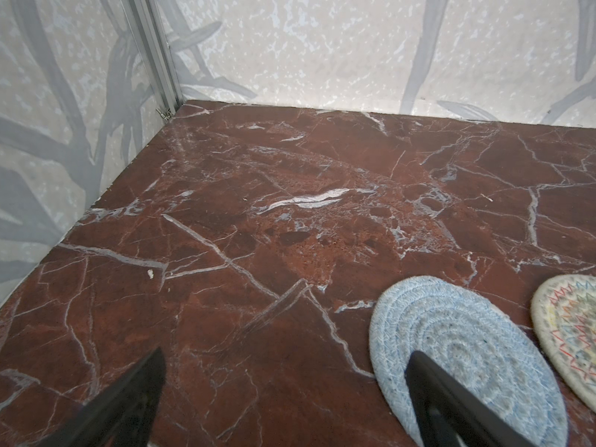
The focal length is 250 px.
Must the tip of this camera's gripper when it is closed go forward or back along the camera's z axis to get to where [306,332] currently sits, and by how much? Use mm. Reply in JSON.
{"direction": "forward", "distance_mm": 80}

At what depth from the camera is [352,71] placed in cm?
38.2

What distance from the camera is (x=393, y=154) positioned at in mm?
311

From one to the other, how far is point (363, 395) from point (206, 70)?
1.488 feet

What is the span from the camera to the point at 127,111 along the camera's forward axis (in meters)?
0.356

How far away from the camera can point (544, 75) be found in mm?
360

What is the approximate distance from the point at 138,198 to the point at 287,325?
0.651 ft

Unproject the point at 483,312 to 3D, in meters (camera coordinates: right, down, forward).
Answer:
(0.128, 0.058, 0.182)

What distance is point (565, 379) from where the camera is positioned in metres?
0.161

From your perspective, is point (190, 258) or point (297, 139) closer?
point (190, 258)

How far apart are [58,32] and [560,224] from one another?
20.97 inches

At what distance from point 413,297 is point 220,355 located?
0.458 feet

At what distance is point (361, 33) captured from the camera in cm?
35.0

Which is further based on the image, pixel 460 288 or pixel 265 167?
pixel 265 167

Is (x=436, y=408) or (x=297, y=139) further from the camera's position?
(x=297, y=139)

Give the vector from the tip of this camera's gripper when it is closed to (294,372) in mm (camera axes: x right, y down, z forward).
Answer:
(3, 37, 64)

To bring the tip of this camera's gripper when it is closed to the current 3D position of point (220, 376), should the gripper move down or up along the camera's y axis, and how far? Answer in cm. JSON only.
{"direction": "down", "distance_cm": 3.9}

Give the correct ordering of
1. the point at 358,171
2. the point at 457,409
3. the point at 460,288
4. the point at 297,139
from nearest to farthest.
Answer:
1. the point at 457,409
2. the point at 460,288
3. the point at 358,171
4. the point at 297,139

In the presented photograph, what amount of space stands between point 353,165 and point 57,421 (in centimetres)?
30.7

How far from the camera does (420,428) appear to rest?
0.087 meters

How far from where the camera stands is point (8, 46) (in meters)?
0.214

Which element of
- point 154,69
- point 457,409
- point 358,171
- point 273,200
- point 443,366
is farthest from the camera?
point 154,69

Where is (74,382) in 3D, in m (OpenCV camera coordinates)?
(-0.140, 0.093, 0.149)

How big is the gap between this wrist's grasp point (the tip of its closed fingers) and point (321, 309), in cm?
9.4

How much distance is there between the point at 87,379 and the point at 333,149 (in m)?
0.300

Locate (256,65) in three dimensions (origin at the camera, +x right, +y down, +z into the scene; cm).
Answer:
(-6.6, -23.2, 39.0)

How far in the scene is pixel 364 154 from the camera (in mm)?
309
